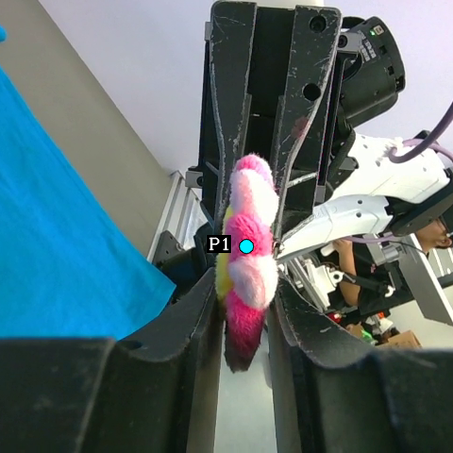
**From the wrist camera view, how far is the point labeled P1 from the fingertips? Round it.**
Measured from the fingertips, the point labeled P1 is 6cm away.

